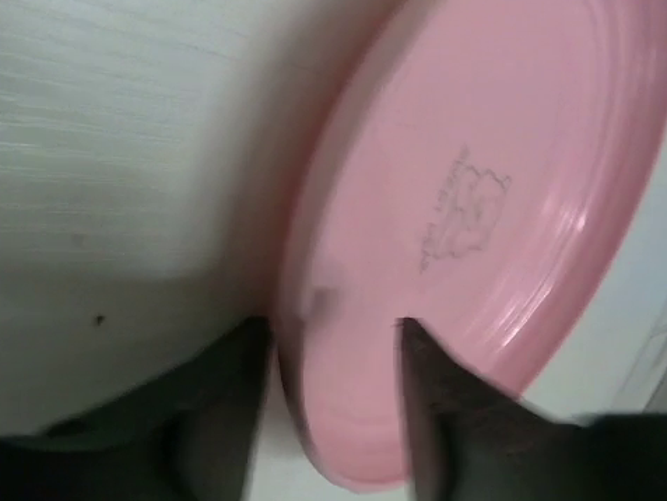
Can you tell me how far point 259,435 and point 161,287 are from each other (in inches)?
2.71

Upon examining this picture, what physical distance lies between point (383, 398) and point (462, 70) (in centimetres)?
11.3

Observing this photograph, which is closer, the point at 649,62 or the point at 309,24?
the point at 309,24

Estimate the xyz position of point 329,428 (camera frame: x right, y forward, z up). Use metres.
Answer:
(-0.001, 0.173, -0.057)

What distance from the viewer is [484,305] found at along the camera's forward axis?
21.7cm

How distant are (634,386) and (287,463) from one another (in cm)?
56.4

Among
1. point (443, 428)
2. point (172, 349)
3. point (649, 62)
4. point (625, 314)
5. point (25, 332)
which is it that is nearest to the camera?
point (443, 428)

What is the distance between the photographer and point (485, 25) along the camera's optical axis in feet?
0.463

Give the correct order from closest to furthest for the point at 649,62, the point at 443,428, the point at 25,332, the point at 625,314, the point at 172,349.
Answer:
1. the point at 443,428
2. the point at 25,332
3. the point at 172,349
4. the point at 649,62
5. the point at 625,314

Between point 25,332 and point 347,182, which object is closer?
point 25,332

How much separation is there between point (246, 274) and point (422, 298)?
0.232 feet

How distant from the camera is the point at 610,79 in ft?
0.651

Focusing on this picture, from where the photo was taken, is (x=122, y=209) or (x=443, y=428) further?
(x=122, y=209)

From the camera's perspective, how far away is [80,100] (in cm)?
9.2

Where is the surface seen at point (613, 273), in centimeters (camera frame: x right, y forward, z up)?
(18.2, 35.0, -1.5)

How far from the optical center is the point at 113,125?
0.319 ft

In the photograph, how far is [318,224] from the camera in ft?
0.406

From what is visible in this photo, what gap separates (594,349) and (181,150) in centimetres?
38.9

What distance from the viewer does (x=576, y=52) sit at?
0.177 meters

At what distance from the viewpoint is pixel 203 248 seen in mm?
122

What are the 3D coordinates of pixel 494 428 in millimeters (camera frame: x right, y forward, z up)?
(21, 72, -24)

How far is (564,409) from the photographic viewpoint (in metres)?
0.431

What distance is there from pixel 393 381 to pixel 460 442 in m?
0.133
